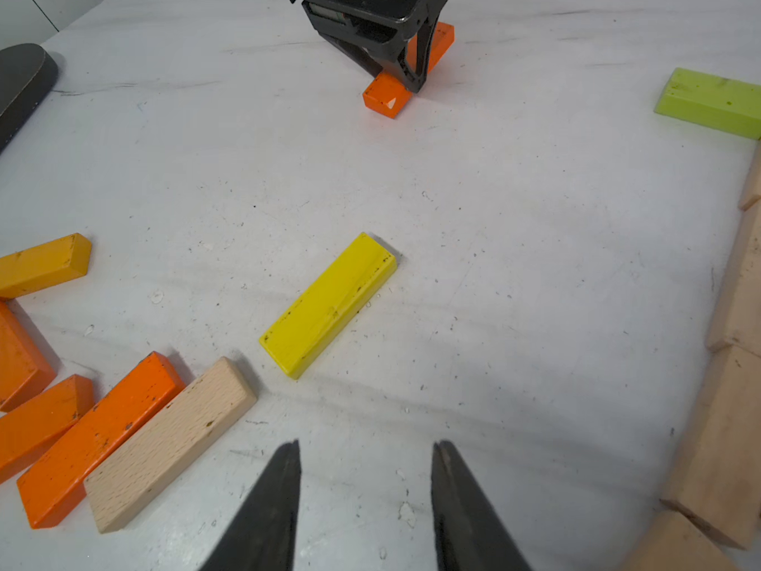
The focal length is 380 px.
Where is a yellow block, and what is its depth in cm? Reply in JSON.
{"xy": [328, 305], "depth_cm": 22.1}
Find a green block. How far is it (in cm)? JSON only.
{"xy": [717, 102], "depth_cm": 24.3}
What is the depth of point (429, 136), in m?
0.290
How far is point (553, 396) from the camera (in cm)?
18.9
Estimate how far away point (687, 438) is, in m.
0.168
